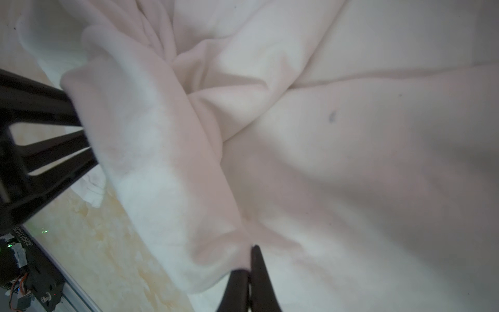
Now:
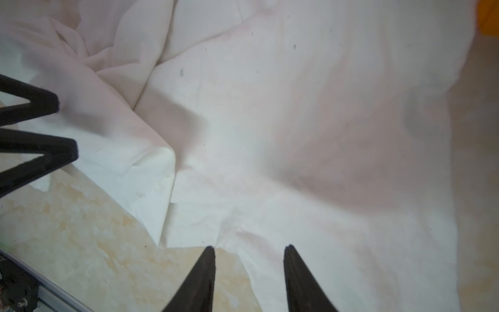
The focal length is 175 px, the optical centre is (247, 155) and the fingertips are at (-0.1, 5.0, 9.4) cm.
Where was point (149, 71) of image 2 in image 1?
[273, 99]
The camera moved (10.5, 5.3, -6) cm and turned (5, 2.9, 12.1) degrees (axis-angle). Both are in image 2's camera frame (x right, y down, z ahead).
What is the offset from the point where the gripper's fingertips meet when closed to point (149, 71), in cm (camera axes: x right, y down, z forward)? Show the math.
In image 1: (273, 99)
Lens distortion: small
Without the rotation = (273, 99) rotated by (-5, -2.9, -12.1) degrees = (253, 112)
Shift in x = 253 - 149 = 104 px
Pixels from centre = 253 - 247 = 6 px
Depth = (focal length × move right - pixels from centre × move ahead) / shift = (175 × 10.5 - 6 × (-6)) / 104 = (1837.5 - (-36)) / 104 = 1873.5 / 104 = 18.0 cm
Right of the camera ≈ -10.1 cm
Down from the camera ≈ -8.2 cm
From the fingertips = (right, down, depth) - fingertips = (-10.1, -8.2, 18.0) - (-0.1, 5.0, 9.4) = (-10.0, -13.2, 8.6) cm
Between the fingers? no
